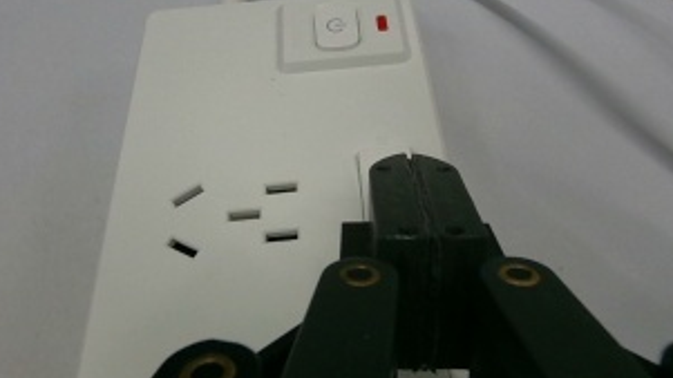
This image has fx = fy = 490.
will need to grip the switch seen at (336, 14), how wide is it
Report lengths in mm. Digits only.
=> 13
